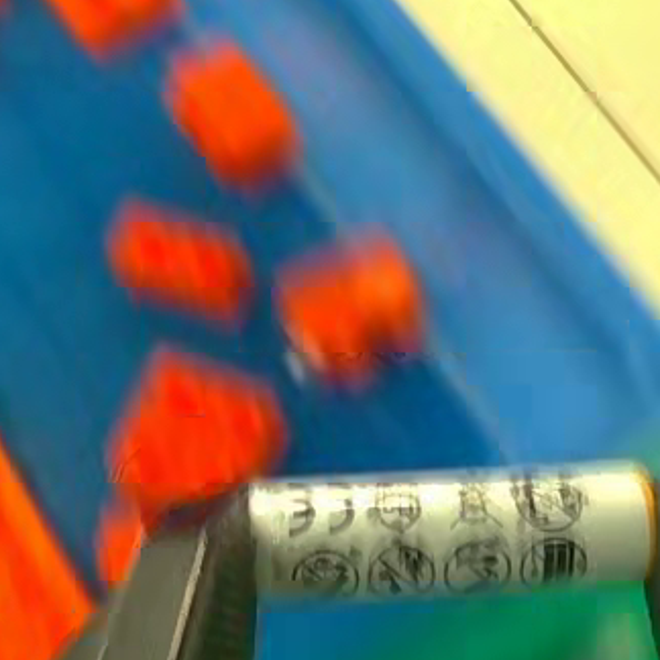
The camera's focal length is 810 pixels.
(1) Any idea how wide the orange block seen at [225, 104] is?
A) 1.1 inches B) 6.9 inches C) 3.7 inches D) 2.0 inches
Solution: A
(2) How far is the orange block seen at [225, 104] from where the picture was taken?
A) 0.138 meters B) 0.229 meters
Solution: B
